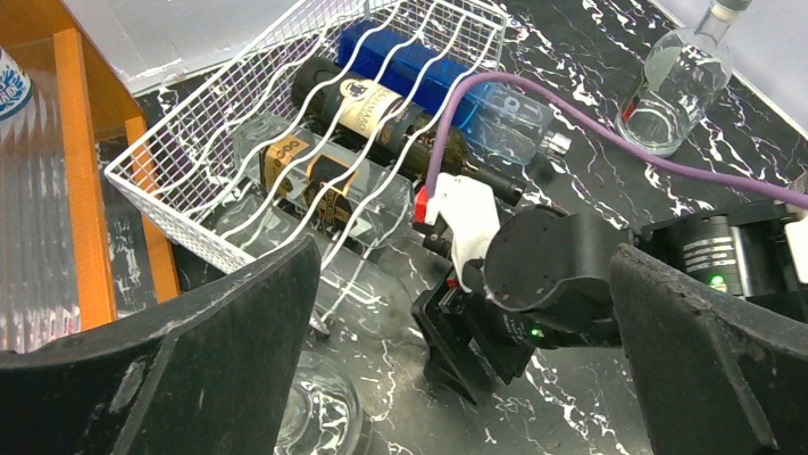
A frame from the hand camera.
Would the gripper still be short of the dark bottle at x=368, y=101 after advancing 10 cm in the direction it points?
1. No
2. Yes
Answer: 2
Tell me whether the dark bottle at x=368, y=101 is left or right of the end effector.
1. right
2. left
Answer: 2
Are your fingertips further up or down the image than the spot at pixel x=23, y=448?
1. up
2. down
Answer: 1
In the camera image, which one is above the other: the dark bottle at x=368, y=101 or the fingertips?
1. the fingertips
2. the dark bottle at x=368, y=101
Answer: 2
